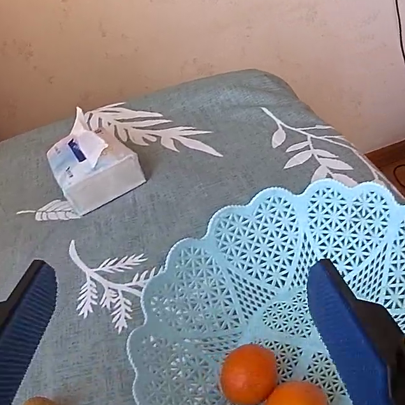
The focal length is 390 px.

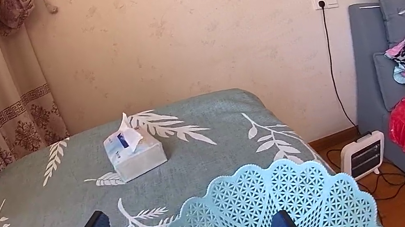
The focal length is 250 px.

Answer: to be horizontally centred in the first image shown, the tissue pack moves right.
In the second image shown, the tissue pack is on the left.
